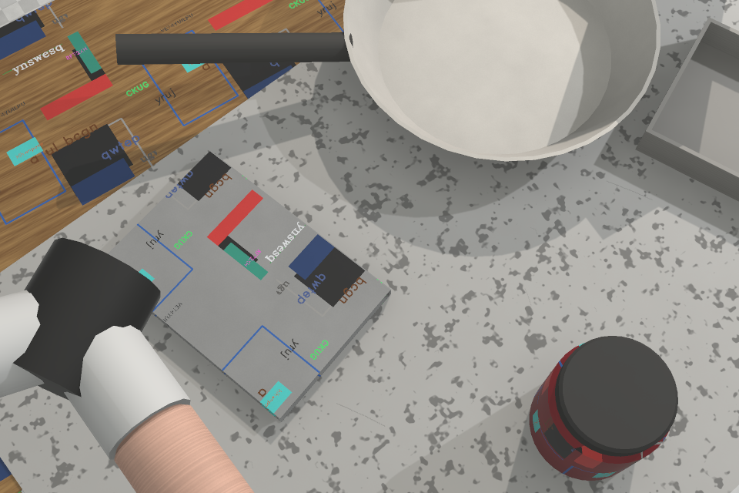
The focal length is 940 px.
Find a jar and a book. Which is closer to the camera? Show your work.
Jar: pixel (603, 408), depth ≈ 54.9 cm
Book: pixel (250, 283), depth ≈ 66.5 cm
Comparison: 54.9 < 66.5
Closer: jar
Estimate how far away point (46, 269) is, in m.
0.48
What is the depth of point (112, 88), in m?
0.74
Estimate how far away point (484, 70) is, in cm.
74.2
